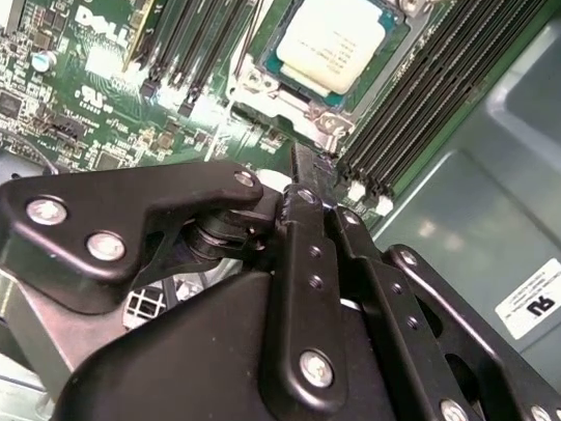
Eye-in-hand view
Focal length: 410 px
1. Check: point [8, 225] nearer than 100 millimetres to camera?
yes
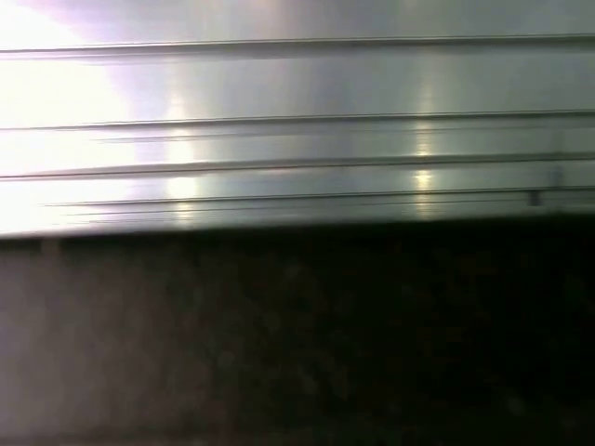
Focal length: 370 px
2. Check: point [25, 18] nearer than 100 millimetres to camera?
no
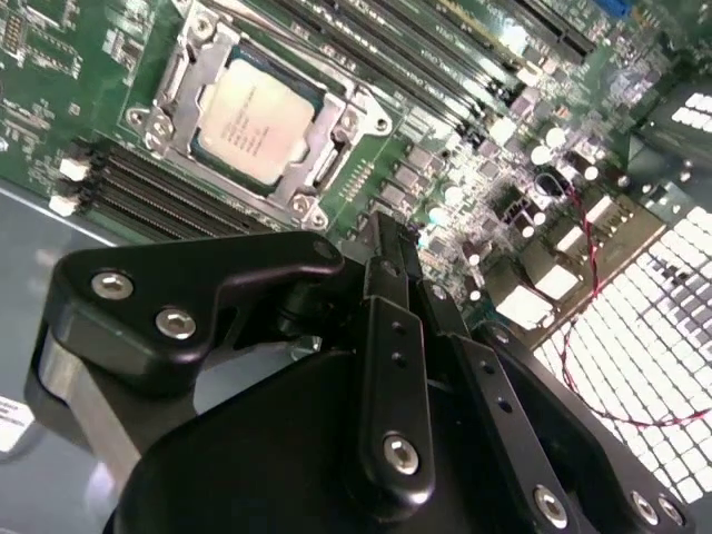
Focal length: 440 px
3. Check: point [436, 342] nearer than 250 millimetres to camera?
yes
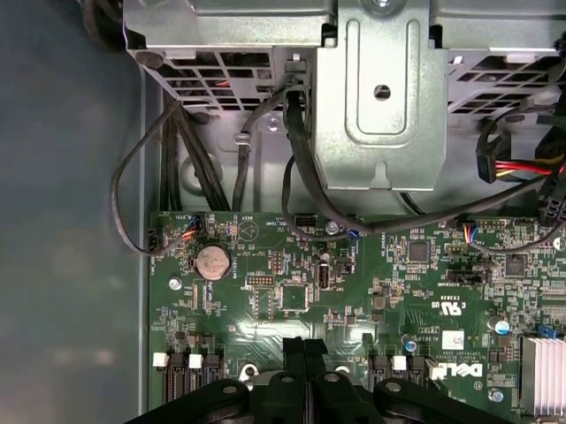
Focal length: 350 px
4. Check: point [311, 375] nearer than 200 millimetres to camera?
yes
